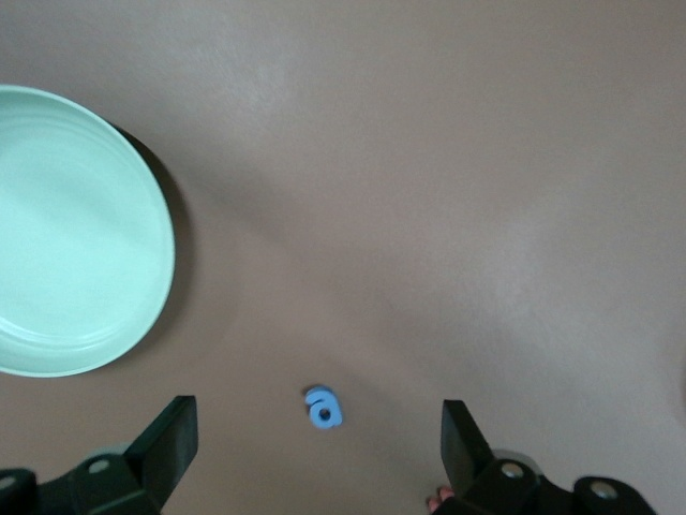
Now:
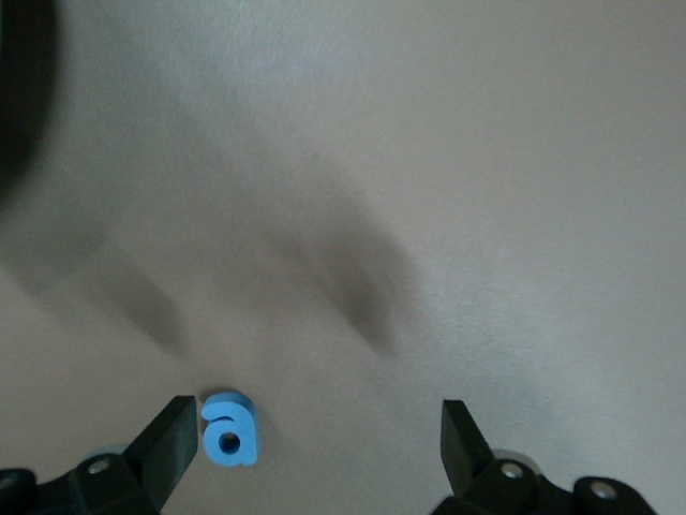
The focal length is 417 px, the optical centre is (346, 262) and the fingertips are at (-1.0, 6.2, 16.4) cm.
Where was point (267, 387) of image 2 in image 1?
[339, 379]
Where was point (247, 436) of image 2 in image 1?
[334, 409]
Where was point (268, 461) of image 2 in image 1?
[349, 422]
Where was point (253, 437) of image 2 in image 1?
[338, 409]
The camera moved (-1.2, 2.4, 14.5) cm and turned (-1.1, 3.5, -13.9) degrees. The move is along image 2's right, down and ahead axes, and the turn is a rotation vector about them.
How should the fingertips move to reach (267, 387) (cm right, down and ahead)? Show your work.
In image 1: (339, 379)
Lens distortion: small
Corrected for the turn = (339, 379) rotated by (1.1, -3.5, 13.9) degrees = (287, 363)
Disparity in y = 363 - 387 = -24 px
Pixels from centre = 363 - 262 = 101 px
Depth = (focal length * move down - pixels from centre * move ahead) / disparity = (417 * 2.4 - 101 * 14.5) / (-24) = (1000.8 - 1464.5) / (-24) = -463.7 / (-24) = 19.3 cm
Right of the camera = (x - centre x) * depth / focal length = (267 - 346) * 19.3 / 417 = -3.7 cm
Down from the camera = (y - centre y) * depth / focal length = (387 - 262) * 19.3 / 417 = 5.8 cm
Offset = (right, down, depth) - fingertips = (-3.7, 5.8, 19.3) - (-1.0, 6.2, 16.4) = (-2.7, -0.4, 2.9) cm
Is that point where the fingertips would close? no
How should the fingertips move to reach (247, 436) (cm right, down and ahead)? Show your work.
In image 1: (334, 409)
Lens distortion: small
Corrected for the turn = (334, 409) rotated by (1.1, -3.5, 13.9) degrees = (275, 391)
Disparity in y = 391 - 436 = -45 px
Pixels from centre = 391 - 262 = 129 px
Depth = (focal length * move down - pixels from centre * move ahead) / disparity = (417 * 2.4 - 129 * 14.5) / (-45) = (1000.8 - 1870.5) / (-45) = -869.7 / (-45) = 19.3 cm
Right of the camera = (x - centre x) * depth / focal length = (247 - 346) * 19.3 / 417 = -4.6 cm
Down from the camera = (y - centre y) * depth / focal length = (436 - 262) * 19.3 / 417 = 8.1 cm
Offset = (right, down, depth) - fingertips = (-4.6, 8.1, 19.3) - (-1.0, 6.2, 16.4) = (-3.6, 1.9, 2.9) cm
Is that point where the fingertips would close? no
